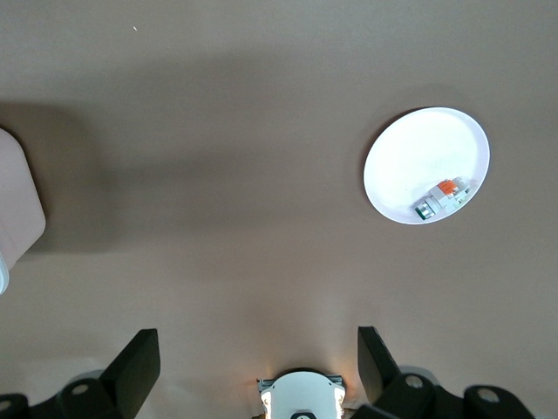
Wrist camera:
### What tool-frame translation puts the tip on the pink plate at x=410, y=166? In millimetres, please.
211 millimetres to the right; 86 millimetres up; 359 millimetres forward

